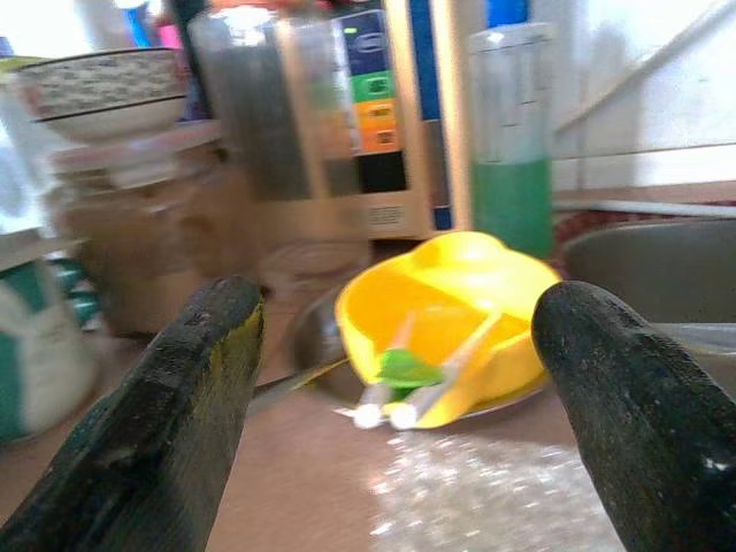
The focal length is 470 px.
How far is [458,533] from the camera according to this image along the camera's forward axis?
0.16 m

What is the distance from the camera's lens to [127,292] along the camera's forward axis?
316 millimetres

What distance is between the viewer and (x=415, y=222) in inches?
15.28

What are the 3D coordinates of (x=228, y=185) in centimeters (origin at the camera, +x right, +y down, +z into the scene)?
(-10.2, -6.4, 33.0)

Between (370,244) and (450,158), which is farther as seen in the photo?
(370,244)

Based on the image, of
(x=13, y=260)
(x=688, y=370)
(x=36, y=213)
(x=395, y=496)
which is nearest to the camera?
(x=688, y=370)

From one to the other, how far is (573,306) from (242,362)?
6.4 cm

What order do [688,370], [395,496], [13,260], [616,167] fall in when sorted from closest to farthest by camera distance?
[688,370], [395,496], [13,260], [616,167]

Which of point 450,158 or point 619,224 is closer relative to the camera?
point 450,158

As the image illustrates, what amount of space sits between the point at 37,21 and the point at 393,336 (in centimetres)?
44.5

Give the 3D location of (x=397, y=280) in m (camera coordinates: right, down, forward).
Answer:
(0.016, 0.003, 0.273)

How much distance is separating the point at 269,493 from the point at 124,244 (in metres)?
0.19

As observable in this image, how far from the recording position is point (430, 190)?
1.223 ft

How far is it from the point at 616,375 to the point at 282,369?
23.8 cm

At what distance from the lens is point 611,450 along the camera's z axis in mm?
72

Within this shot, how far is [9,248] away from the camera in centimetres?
24.7

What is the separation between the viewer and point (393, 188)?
1.245 ft

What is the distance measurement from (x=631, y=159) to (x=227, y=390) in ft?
1.74

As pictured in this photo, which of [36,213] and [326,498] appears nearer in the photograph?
[326,498]

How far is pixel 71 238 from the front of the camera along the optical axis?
27.6 cm

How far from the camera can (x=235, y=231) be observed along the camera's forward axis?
338 millimetres

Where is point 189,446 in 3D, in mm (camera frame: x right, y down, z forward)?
(-26, 24, 65)

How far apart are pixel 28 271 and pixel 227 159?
0.472ft
